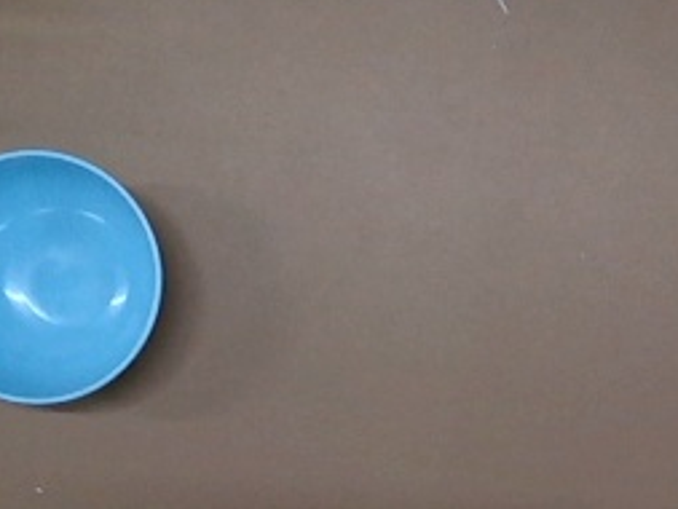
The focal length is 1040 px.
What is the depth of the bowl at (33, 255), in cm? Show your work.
True size ~ 13.6 cm
Edges: (36, 151), (36, 403)
Size in the image = 403 - 151 = 252 px
Depth = focal length * true size / size in the image = 1040 * 13.6 / 252 = 56.1 cm
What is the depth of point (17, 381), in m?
0.568
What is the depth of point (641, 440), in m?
0.605
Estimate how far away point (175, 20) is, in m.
0.593
